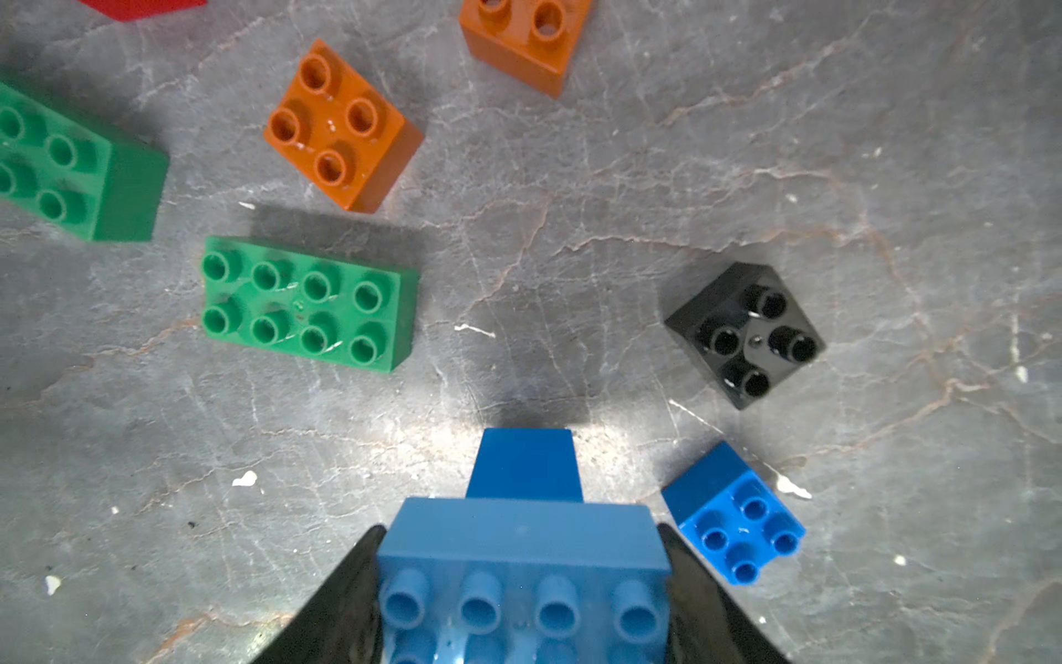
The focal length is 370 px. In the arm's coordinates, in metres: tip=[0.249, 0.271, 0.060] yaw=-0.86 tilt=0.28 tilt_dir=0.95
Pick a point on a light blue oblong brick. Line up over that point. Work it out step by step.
Light blue oblong brick: at (523, 534)
Spot straight below the gripper: (522, 542)
Gap right in the picture ≈ 0.001 m
Gap up in the picture ≈ 0.011 m
Picture right, in the arm's axes = (cos(yaw), sin(yaw)) = (cos(-0.86), sin(-0.86)) = (0.652, -0.758)
Picture up, in the arm's axes = (-sin(yaw), cos(yaw)) = (0.758, 0.652)
Move = gap right × picture right + gap up × picture up = 0.001 × (0.652, -0.758) + 0.011 × (0.758, 0.652) = (0.009, 0.006) m
Target = tip + move = (0.249, 0.271) + (0.009, 0.006) = (0.258, 0.277) m
Length of the move = √(0.009² + 0.006²) = 0.011 m
Lined up before the move (within 0.02 m)? 0.011 < 0.02, so yes
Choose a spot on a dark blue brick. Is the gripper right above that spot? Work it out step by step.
Dark blue brick: at (525, 466)
Spot straight below the gripper: (522, 542)
Gap right in the picture ≈ -0.001 m
Gap up in the picture ≈ 0.008 m
Picture right, in the arm's axes = (cos(yaw), sin(yaw)) = (cos(-0.86), sin(-0.86)) = (0.652, -0.758)
Picture up, in the arm's axes = (-sin(yaw), cos(yaw)) = (0.758, 0.652)
Move = gap right × picture right + gap up × picture up = -0.001 × (0.652, -0.758) + 0.008 × (0.758, 0.652) = (0.005, 0.006) m
Target = tip + move = (0.249, 0.271) + (0.005, 0.006) = (0.254, 0.277) m
Length of the move = √(0.005² + 0.006²) = 0.008 m
Lined up (within 0.02 m)? 0.008 < 0.02, so yes
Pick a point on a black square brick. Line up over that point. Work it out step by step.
Black square brick: at (748, 337)
Spot straight below the gripper: (522, 542)
Gap right in the picture ≈ 0.068 m
Gap up in the picture ≈ 0.045 m
Picture right, in the arm's axes = (cos(yaw), sin(yaw)) = (cos(-0.86), sin(-0.86)) = (0.652, -0.758)
Picture up, in the arm's axes = (-sin(yaw), cos(yaw)) = (0.758, 0.652)
Move = gap right × picture right + gap up × picture up = 0.068 × (0.652, -0.758) + 0.045 × (0.758, 0.652) = (0.078, -0.022) m
Target = tip + move = (0.249, 0.271) + (0.078, -0.022) = (0.327, 0.249) m
Length of the move = √(0.078² + (-0.022)²) = 0.081 m
Lined up before the move (within 0.02 m)? 0.081 ≥ 0.02, so no
